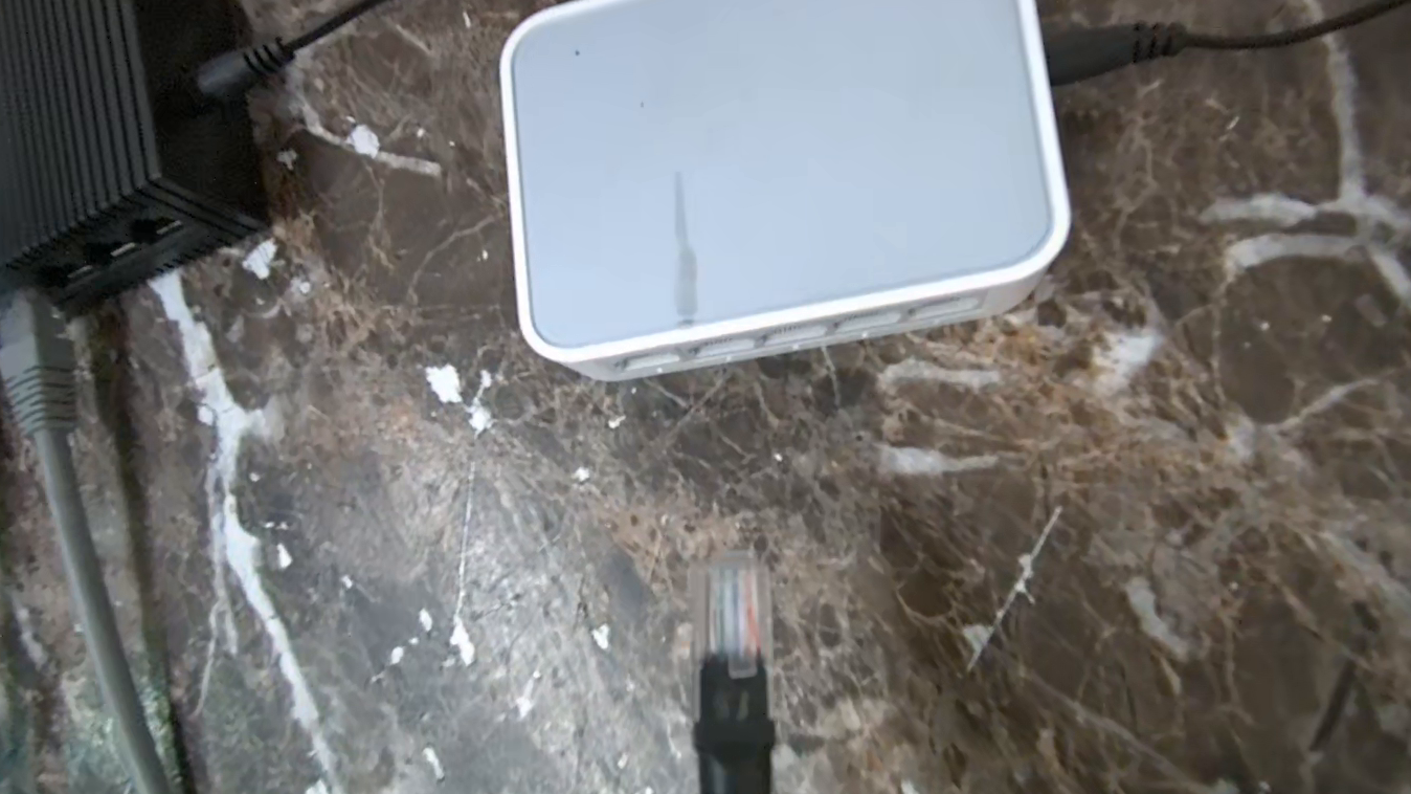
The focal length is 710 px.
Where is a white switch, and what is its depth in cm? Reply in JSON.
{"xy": [780, 135], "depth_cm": 13.2}
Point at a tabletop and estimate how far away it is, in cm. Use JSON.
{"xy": [1259, 582], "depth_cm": 12.9}
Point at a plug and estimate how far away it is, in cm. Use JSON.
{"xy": [733, 619], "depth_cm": 9.9}
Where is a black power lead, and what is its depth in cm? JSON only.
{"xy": [1104, 48], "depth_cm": 13.7}
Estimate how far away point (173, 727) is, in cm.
17.5
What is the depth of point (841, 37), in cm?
13.1
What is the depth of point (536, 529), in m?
0.16
